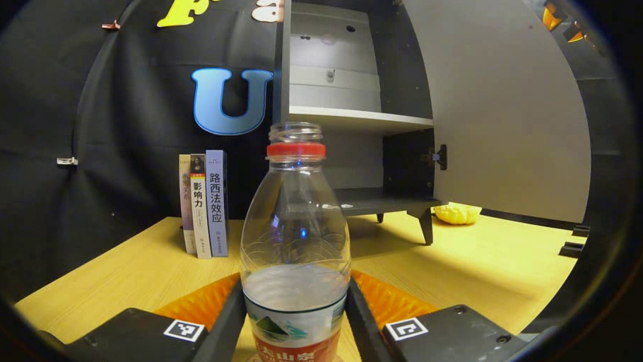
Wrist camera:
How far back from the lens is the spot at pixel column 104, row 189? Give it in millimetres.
I'd say 565 mm.

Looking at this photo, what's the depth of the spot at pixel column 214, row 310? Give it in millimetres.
Around 86 mm.

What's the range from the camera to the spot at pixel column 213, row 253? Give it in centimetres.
Approximately 43 cm.

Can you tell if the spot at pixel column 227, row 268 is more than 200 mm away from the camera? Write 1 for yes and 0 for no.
1

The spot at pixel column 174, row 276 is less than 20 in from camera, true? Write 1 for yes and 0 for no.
1

